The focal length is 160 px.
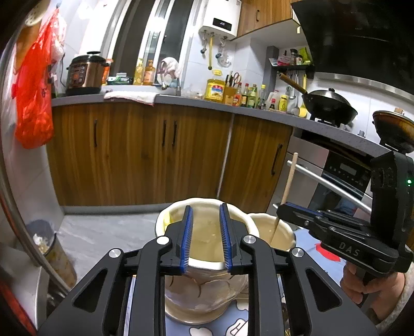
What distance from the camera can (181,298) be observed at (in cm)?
10.2

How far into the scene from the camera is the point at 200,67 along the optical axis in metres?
1.264

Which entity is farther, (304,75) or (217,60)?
(217,60)

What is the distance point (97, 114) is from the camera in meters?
0.664

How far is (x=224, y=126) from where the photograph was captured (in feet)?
3.311

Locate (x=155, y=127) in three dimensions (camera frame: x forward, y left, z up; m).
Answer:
(0.837, 0.292, 0.243)

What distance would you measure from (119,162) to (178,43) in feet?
4.393

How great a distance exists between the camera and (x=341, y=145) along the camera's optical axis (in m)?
0.436

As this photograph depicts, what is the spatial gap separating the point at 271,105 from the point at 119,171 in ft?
4.057

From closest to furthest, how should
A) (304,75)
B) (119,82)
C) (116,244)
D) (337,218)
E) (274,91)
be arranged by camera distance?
(337,218) → (116,244) → (304,75) → (119,82) → (274,91)

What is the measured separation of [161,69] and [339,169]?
3.989 ft

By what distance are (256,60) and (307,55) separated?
0.524 metres

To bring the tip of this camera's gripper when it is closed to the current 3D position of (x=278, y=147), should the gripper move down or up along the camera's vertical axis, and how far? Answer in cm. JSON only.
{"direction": "up", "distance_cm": 14.3}

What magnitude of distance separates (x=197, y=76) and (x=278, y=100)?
0.752 metres

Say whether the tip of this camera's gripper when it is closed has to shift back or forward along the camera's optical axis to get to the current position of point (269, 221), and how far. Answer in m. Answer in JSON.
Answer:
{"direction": "forward", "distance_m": 0.070}

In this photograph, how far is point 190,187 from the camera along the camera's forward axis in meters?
1.103

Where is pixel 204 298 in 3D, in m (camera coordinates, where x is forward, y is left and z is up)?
(0.099, 0.002, -0.104)

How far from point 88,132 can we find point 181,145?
0.564 meters

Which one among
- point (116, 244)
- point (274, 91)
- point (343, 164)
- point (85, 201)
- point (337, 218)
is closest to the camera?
point (337, 218)

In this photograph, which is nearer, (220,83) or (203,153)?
(203,153)

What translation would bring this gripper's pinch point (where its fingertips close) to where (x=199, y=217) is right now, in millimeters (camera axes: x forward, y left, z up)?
(25, 7, -12)

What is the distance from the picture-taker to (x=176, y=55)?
1286 mm

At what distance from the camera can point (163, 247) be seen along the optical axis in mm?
72

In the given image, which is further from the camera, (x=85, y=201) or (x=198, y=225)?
(x=85, y=201)

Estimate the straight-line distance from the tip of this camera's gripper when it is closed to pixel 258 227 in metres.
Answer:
0.110

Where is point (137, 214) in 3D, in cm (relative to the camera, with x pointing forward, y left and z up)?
(102.2, 49.3, -31.0)

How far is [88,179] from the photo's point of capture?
77.1 cm
